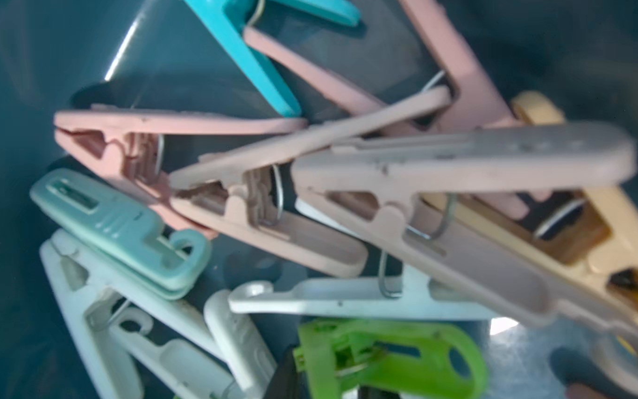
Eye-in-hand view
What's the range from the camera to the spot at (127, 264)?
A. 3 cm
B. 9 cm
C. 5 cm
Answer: B. 9 cm
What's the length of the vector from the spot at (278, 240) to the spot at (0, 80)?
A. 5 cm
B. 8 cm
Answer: B. 8 cm
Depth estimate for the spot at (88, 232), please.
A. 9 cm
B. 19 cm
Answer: A. 9 cm
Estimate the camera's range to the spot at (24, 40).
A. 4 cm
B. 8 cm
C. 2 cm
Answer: B. 8 cm
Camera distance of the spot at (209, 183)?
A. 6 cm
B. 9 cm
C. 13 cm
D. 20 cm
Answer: B. 9 cm
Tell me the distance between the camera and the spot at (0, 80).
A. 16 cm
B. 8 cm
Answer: B. 8 cm
